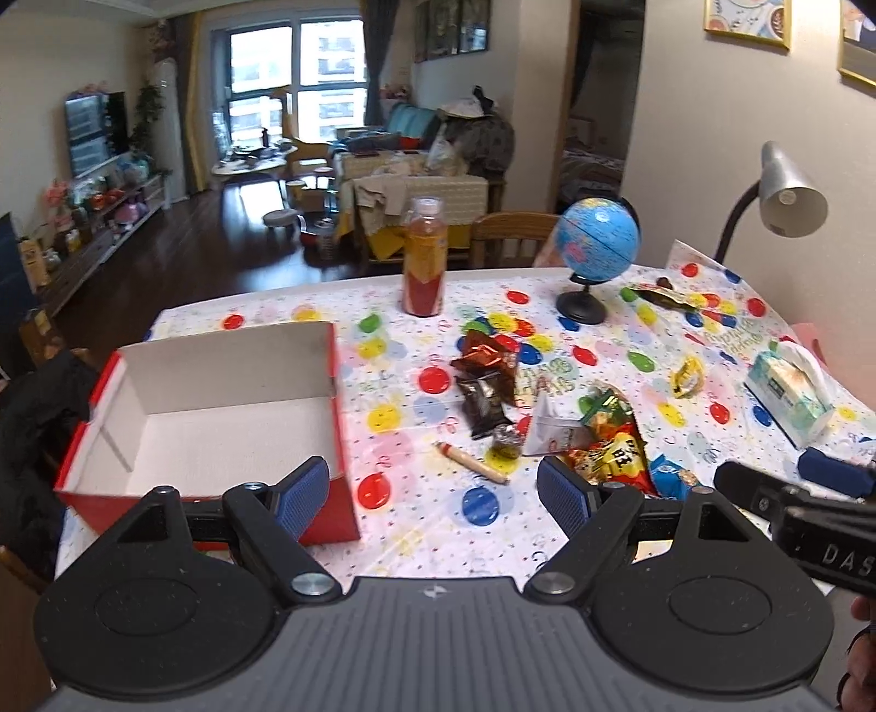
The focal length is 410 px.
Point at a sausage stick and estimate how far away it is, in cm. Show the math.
Pixel: (471, 463)
Edge pixels: (435, 443), (508, 483)
Size in the image = sqrt((508 - 435)^2 + (483 - 443)^2) = 83 px
Real size ≈ 9.1 cm
Distance from the camera = focal length * real size / size in the image = 410 * 9.1 / 83 = 45.0 cm
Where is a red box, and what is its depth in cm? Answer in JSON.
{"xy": [336, 516], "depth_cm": 31.5}
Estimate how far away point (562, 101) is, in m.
1.874
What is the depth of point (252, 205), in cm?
341.2
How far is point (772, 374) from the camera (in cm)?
48.3
